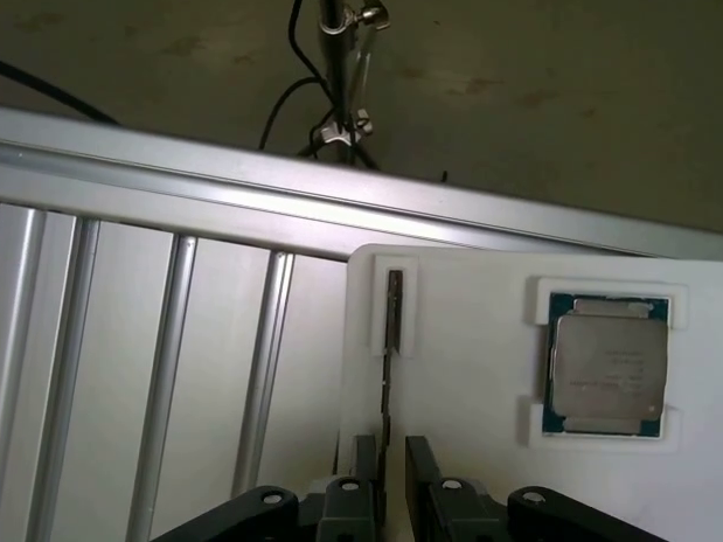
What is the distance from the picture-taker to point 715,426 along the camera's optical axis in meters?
0.181

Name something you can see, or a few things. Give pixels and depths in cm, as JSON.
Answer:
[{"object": "white plastic holder", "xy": [477, 298], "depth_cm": 18.1}, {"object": "ribbed aluminium bench", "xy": [103, 368], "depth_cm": 18.3}, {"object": "square silver-lidded processor chip", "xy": [606, 365], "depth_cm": 16.9}, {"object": "ram", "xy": [391, 307], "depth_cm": 15.7}]

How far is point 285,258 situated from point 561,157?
40.68 inches

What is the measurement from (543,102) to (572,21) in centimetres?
20.8

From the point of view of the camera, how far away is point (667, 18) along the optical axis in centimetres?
108.9

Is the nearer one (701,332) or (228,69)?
(701,332)

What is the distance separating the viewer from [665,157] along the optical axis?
1070 mm

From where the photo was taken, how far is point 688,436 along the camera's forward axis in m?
0.181

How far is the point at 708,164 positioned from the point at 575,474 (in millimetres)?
1198

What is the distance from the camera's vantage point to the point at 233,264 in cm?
18.5

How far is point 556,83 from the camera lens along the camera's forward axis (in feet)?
3.510

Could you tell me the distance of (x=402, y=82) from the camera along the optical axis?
3.458 ft

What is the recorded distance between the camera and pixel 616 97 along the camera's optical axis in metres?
1.074

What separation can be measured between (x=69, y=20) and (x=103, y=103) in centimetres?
20.7

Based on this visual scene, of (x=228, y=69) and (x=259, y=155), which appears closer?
(x=259, y=155)

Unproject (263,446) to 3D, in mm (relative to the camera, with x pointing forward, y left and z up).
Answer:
(185, 40, -71)

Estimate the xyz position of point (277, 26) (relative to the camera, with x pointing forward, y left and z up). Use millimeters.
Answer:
(1055, 193, 561)
